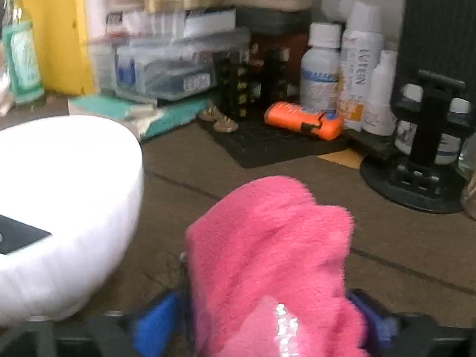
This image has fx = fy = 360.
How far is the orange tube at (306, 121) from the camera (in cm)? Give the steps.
True size ≈ 6.8 cm
Opposite edges: (266, 110), (341, 131)
Size in the image = √((341 - 266)² + (131 - 110)²) = 78 px
Distance = focal length × true size / size in the image = 360 × 6.8 / 78 = 31.4 cm
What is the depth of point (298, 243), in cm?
11.2
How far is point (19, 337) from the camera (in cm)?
7.1
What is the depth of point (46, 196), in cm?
16.8
